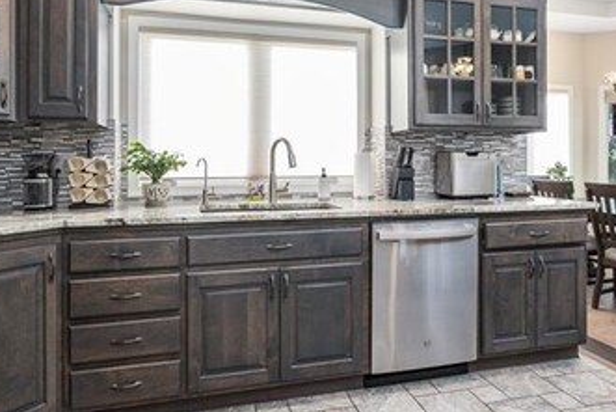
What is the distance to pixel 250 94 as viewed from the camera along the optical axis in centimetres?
330

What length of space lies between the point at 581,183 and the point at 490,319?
3.98 meters

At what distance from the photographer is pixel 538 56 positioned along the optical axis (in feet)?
10.6

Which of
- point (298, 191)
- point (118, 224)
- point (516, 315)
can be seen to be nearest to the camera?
point (118, 224)

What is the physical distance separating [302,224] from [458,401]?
1.16 m

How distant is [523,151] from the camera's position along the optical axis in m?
3.52

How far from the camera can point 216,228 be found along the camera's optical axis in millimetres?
2388

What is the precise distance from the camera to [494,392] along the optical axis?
262 cm

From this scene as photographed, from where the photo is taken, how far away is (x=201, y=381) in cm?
242

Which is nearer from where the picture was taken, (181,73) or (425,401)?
(425,401)

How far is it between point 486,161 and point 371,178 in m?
0.74

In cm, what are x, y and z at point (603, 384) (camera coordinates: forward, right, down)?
(266, 157, 93)

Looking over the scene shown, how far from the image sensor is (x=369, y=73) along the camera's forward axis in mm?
3456

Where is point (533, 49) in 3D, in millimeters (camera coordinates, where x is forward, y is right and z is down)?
(3234, 1510, -1050)

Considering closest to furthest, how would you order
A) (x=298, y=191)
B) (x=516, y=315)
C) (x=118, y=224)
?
(x=118, y=224), (x=516, y=315), (x=298, y=191)

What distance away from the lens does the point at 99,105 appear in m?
2.60

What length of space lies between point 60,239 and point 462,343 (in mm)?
2066

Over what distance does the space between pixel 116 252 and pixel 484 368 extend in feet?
6.76

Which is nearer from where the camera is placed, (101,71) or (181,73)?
(101,71)

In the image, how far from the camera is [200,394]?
7.97ft

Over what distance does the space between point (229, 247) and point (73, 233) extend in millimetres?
672

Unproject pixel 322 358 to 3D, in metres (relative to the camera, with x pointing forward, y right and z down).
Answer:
(2.57, 0.08, 0.75)
